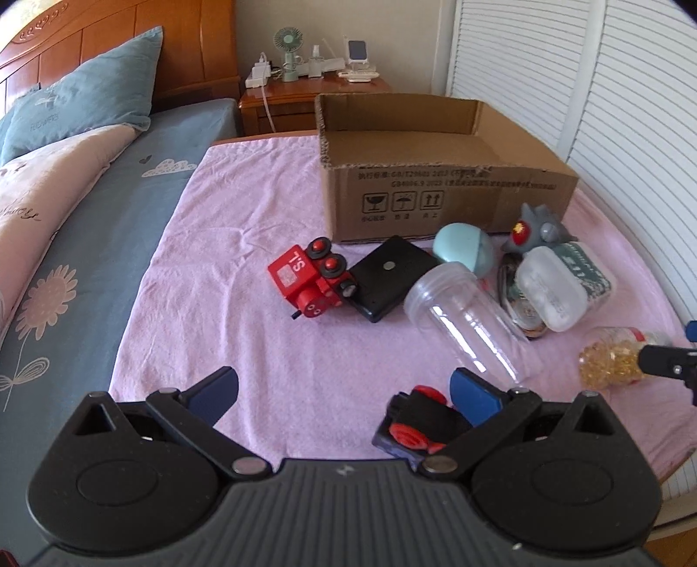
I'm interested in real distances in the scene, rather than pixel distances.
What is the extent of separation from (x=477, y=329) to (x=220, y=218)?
0.866 feet

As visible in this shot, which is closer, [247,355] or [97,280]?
[247,355]

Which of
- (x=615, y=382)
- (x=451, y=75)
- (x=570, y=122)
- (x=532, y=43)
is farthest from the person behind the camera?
(x=451, y=75)

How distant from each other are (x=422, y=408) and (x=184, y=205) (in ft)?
1.077

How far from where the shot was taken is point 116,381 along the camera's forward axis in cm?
19.0

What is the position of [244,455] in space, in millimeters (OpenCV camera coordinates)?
(-22, 36, 63)

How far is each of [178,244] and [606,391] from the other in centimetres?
39.8

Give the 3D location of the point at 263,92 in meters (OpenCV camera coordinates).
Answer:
(-0.246, -0.609, 0.833)

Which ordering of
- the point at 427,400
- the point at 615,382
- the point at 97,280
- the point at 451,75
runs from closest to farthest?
the point at 427,400, the point at 615,382, the point at 97,280, the point at 451,75

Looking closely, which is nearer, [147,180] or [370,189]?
[370,189]

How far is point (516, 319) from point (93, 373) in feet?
1.378

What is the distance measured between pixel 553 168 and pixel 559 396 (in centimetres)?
23.9

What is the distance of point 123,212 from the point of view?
472 millimetres

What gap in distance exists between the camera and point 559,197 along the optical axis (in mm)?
259

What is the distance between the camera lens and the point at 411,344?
217 millimetres

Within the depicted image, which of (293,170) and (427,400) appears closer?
(427,400)

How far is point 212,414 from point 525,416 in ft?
0.348

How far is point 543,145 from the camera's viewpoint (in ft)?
0.943

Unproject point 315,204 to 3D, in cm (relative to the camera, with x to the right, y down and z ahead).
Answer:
(-3.0, -9.1, 32.5)

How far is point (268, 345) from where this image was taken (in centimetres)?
21.7

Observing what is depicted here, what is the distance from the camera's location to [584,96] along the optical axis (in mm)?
453

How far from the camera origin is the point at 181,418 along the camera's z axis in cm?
7.5

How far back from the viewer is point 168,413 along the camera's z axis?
0.248 ft
